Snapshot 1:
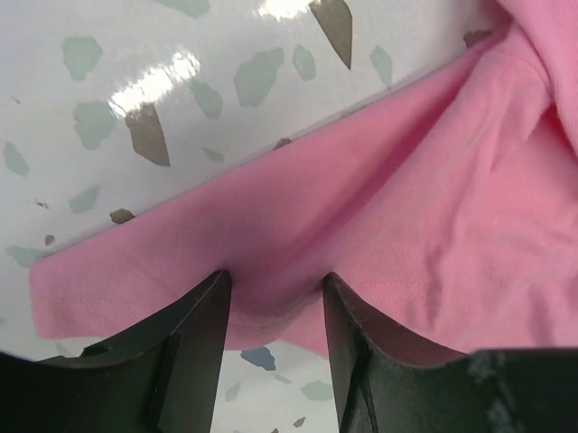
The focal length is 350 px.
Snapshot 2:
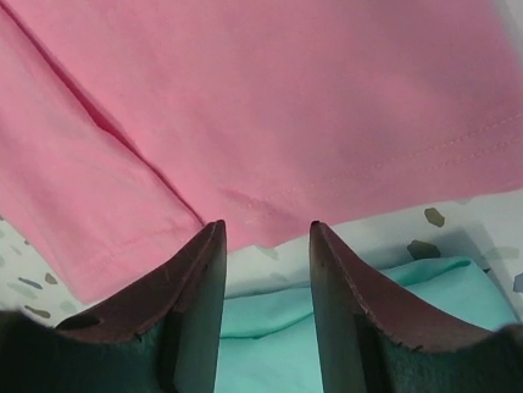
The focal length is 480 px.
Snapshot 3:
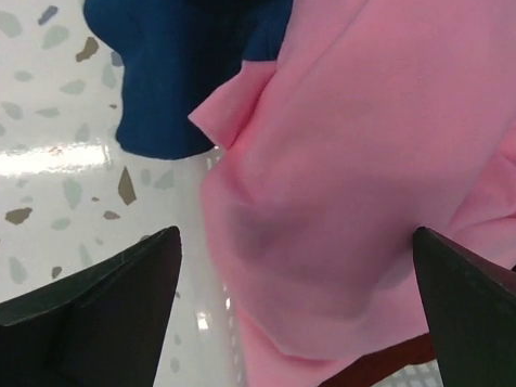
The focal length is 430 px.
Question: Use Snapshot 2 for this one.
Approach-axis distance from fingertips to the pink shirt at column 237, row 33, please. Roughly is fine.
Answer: Estimated 54 millimeters.

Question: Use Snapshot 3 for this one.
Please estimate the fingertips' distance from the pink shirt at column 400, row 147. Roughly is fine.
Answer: Estimated at 49 millimeters.

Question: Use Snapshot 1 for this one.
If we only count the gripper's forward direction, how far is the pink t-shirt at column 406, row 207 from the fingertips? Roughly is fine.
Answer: I'd say 21 millimeters.

